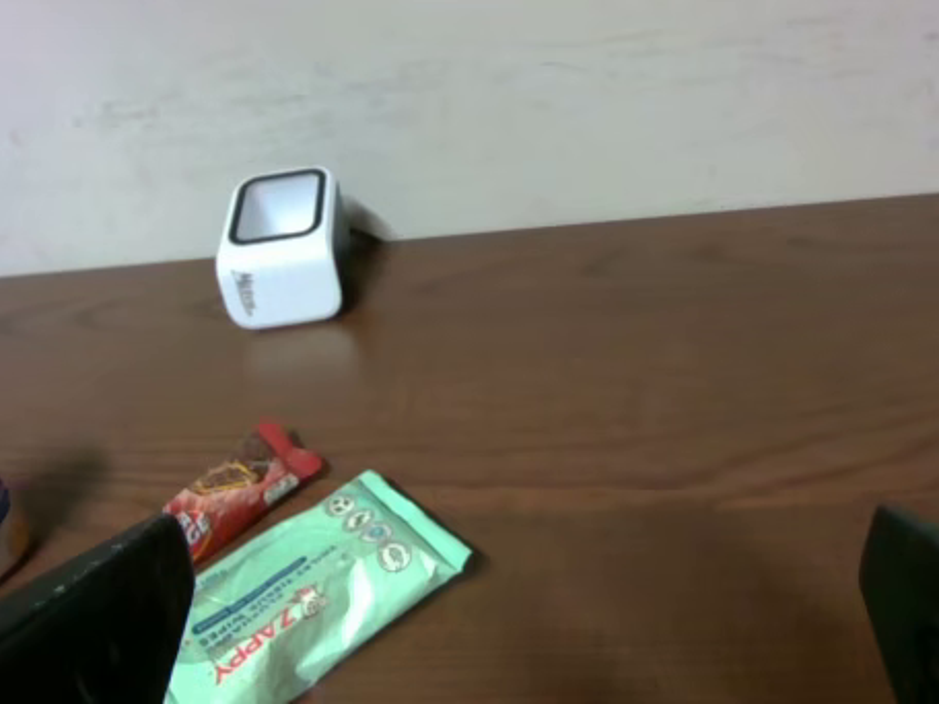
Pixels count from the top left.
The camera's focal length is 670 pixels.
1. If you swept your eyes down from the top edge of the picture, which of the mint-green foil pouch or the red-brown wrapped snack bar would you come to first?
the red-brown wrapped snack bar
2. Suppose we store range-from-camera for the white box-shaped barcode scanner and the red-brown wrapped snack bar. Which gets the minimum of the two ranges, the white box-shaped barcode scanner or the red-brown wrapped snack bar?
the red-brown wrapped snack bar
3. Would the red-brown wrapped snack bar have to move rightward in the picture to reach its centre?
yes
4. Which side, right or left, should the arm veer to deliberately nudge the mint-green foil pouch?
left
